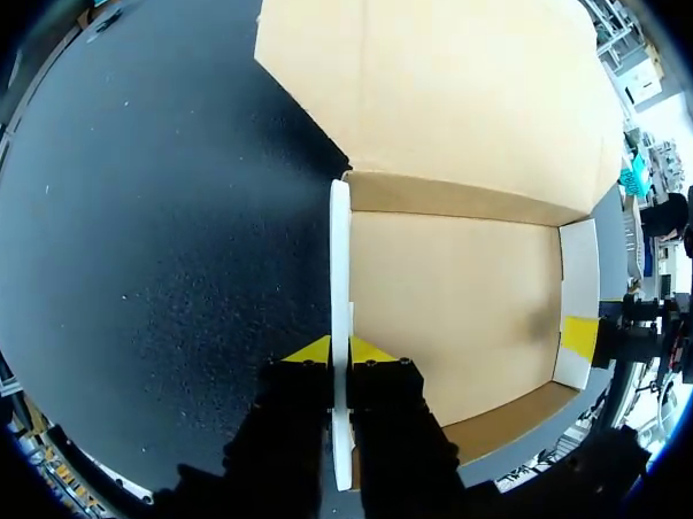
what is distance of the point at (263, 256) to the camera 112 millimetres
Report the depth value at the point at (328, 206). 119 millimetres
Calculate the distance from the point at (160, 295) to the point at (246, 234). 59 millimetres
Depth reading at the point at (158, 279)? 99 millimetres
Is the gap between the camera and the point at (246, 234) smaller than 50 millimetres? Return a boolean. false
What distance is the point at (230, 200) from the camera at? 109 millimetres
